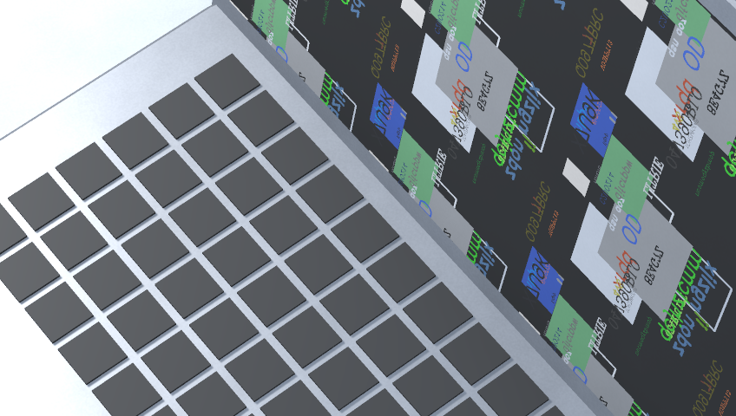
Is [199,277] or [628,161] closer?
[628,161]

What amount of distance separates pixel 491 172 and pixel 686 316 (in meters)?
0.086

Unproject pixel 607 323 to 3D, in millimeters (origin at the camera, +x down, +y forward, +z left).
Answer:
(35, 813, -72)

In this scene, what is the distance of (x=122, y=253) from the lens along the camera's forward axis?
2.878ft

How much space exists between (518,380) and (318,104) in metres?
0.121

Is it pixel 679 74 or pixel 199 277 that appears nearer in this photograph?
pixel 679 74

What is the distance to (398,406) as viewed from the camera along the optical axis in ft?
2.772

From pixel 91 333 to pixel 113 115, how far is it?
3.29 inches

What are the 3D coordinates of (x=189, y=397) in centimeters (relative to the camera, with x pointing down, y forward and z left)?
(6.0, 84.8, 5.6)

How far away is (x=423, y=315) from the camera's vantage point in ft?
2.826

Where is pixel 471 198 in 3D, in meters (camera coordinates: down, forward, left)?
(-0.003, 0.845, -0.033)

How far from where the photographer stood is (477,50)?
31.71 inches

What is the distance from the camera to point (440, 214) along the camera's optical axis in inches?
34.06

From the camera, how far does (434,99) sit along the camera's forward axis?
83.7 cm

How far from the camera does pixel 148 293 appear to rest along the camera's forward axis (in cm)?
86.8

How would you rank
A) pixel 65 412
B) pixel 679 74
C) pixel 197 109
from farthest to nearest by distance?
pixel 197 109 > pixel 65 412 > pixel 679 74

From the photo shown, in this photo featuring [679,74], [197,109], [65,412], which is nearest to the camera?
[679,74]

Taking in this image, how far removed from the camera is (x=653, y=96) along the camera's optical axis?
2.439 ft

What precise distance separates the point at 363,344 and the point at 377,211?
49mm

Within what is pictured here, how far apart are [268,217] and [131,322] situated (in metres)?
0.058

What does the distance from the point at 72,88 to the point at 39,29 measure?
0.092 feet

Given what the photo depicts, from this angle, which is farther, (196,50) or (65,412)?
(196,50)

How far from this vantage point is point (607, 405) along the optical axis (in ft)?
2.735
